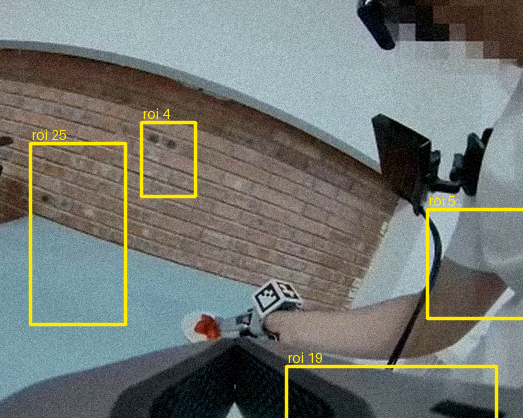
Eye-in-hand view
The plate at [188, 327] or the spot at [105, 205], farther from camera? The spot at [105, 205]
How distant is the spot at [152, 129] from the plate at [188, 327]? 70.3 cm
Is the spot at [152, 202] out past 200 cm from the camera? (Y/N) N
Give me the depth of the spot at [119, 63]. 63.4 cm
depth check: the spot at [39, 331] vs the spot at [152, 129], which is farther The spot at [152, 129]
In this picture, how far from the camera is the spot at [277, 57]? 68.9 cm
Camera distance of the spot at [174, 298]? 60.8 cm
